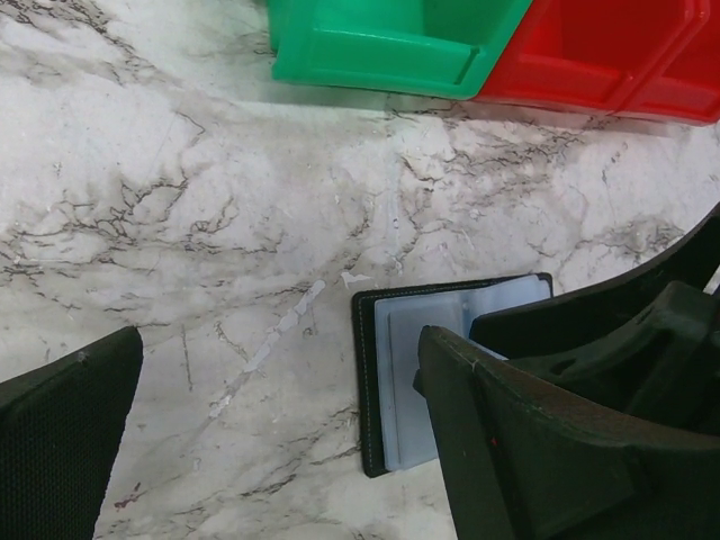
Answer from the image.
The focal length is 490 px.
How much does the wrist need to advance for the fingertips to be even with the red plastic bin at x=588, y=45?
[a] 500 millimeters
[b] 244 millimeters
b

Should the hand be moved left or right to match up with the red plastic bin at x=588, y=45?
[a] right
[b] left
a

